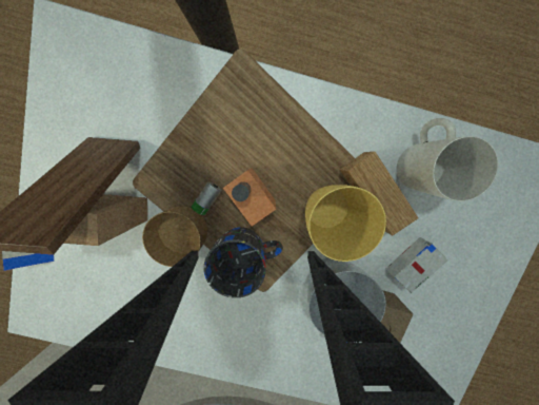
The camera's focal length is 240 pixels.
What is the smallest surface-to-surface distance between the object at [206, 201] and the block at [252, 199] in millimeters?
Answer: 18
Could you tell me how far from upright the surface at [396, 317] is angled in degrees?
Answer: 90
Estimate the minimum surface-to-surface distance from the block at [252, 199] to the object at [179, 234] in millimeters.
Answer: 74
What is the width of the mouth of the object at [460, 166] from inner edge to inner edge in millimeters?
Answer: 79
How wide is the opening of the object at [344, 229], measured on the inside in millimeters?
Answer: 93
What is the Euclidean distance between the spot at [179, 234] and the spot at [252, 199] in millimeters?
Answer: 166
